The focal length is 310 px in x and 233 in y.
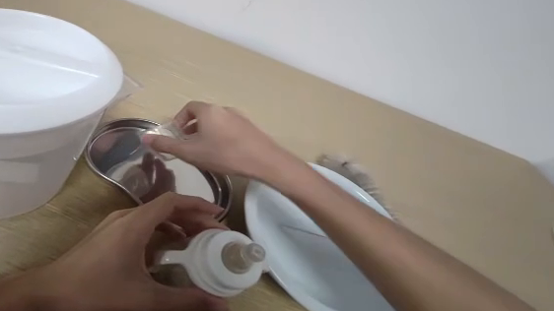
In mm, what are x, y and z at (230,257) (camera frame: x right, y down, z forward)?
(-35, 89, 245)

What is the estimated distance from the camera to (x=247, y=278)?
0.839 ft

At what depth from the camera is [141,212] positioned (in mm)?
228

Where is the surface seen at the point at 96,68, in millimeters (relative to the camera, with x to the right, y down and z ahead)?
(-99, -61, 148)

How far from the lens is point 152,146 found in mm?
291

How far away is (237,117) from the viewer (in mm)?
291

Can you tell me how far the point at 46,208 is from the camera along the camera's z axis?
0.914 ft

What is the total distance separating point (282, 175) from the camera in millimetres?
264

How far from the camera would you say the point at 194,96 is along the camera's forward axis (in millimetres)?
480

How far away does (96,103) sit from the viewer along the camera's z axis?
0.145m

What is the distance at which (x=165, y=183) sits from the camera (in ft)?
1.564

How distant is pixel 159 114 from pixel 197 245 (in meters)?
0.249

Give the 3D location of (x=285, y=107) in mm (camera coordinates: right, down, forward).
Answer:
(19, -116, 605)
